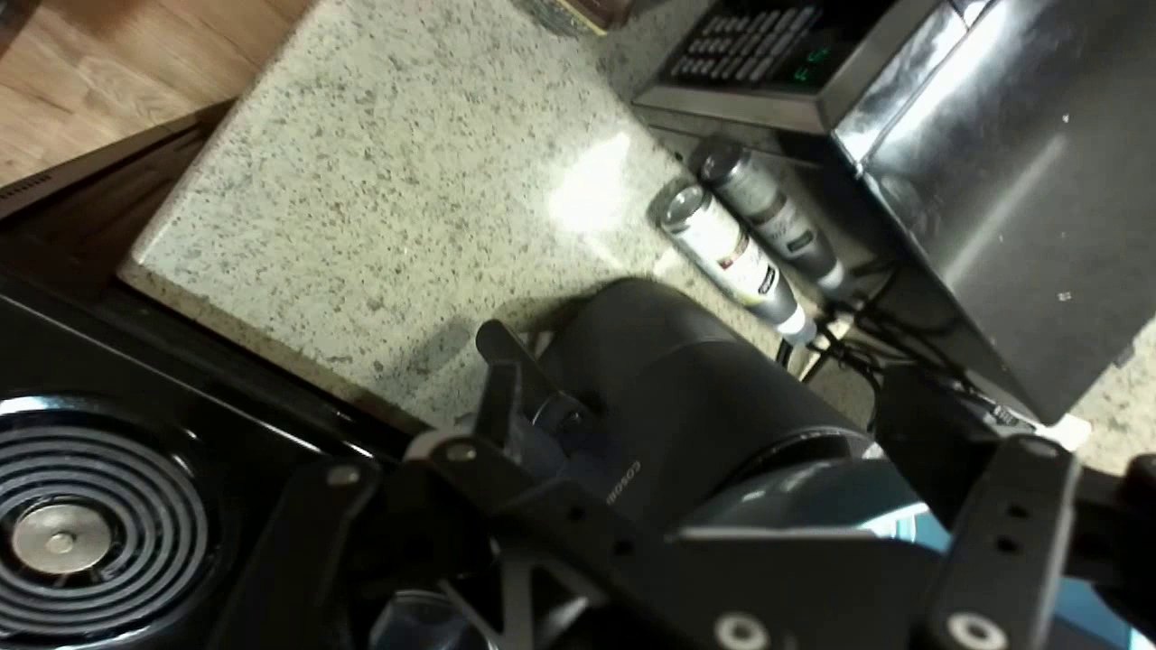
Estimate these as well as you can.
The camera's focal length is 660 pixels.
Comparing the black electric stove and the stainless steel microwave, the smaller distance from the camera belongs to the stainless steel microwave.
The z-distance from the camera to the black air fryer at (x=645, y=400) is 481 mm.
